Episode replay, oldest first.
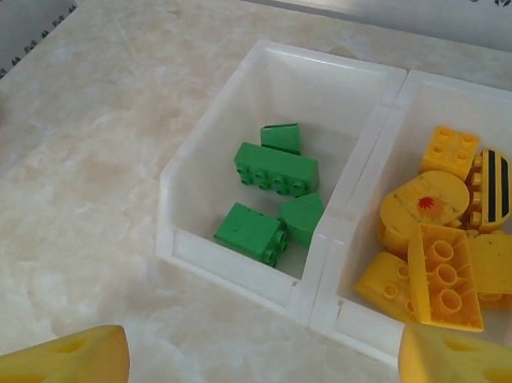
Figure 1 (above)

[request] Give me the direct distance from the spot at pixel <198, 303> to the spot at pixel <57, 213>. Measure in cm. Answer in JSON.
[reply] {"answer_cm": 16.4}
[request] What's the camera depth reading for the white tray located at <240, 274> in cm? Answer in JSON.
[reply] {"answer_cm": 27.6}
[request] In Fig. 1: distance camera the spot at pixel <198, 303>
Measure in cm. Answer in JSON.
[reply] {"answer_cm": 31.3}
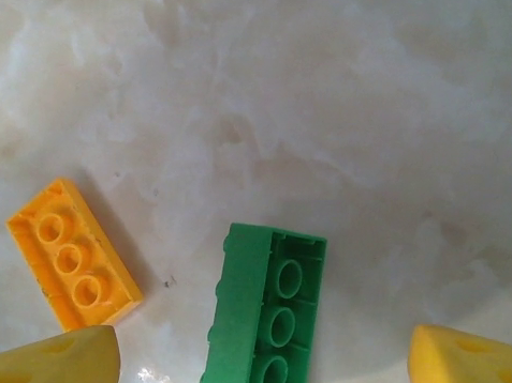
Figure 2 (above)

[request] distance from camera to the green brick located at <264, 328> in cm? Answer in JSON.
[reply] {"answer_cm": 13.6}
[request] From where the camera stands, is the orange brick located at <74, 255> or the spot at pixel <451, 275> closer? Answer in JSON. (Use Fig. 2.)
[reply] {"answer": "spot at pixel <451, 275>"}
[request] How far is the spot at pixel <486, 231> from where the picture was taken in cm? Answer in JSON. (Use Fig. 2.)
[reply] {"answer_cm": 15.0}
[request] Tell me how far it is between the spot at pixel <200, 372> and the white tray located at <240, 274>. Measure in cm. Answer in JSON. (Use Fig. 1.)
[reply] {"answer_cm": 7.5}
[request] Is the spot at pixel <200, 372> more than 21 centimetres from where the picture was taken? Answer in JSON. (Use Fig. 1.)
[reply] {"answer": true}
